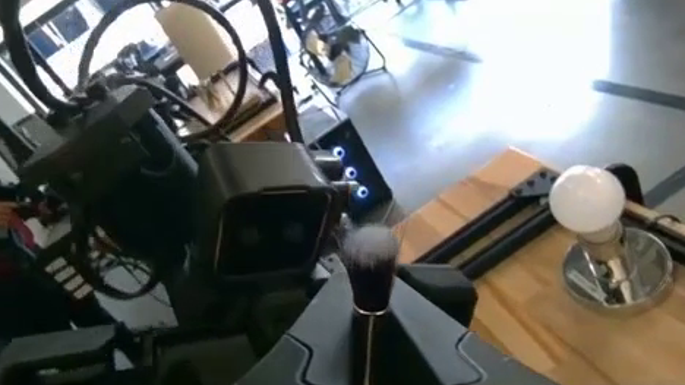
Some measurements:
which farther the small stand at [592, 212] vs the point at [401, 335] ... small stand at [592, 212]
